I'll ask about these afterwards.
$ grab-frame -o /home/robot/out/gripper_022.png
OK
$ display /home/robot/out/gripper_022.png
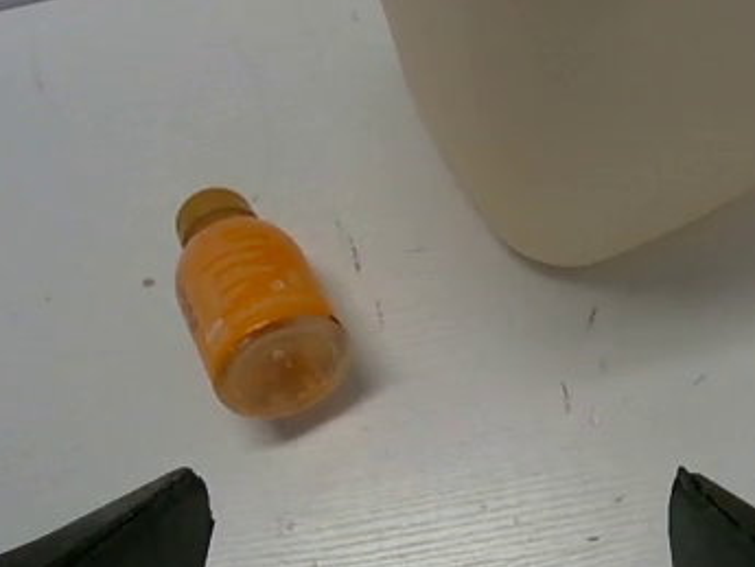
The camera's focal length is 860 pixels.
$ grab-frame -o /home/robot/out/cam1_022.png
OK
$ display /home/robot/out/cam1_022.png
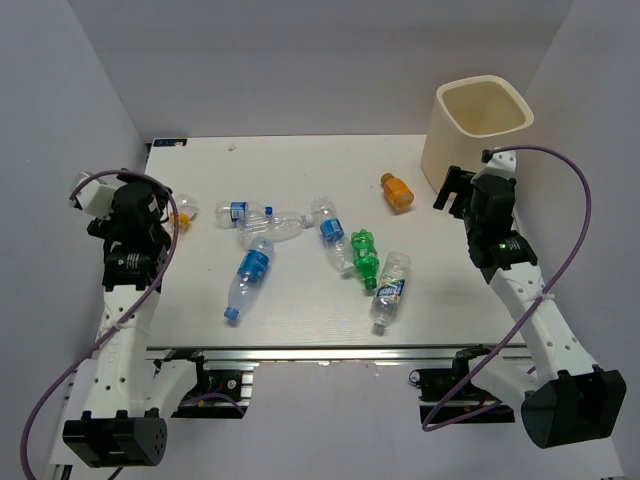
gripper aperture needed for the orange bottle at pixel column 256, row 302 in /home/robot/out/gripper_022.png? 60 mm
